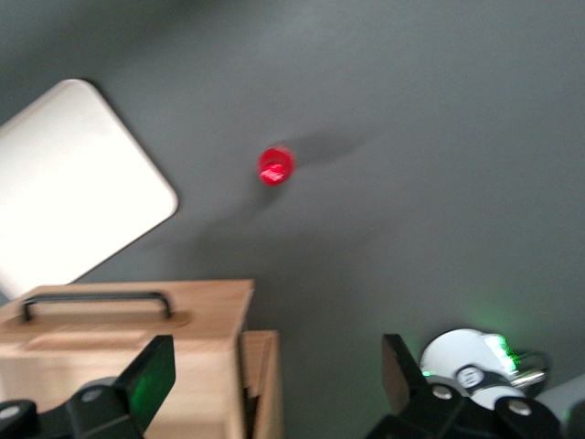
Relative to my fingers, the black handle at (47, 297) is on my left.
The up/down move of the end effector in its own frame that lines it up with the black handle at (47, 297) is 2.8 inches down.
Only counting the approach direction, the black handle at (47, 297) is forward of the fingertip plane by 9.7 inches.
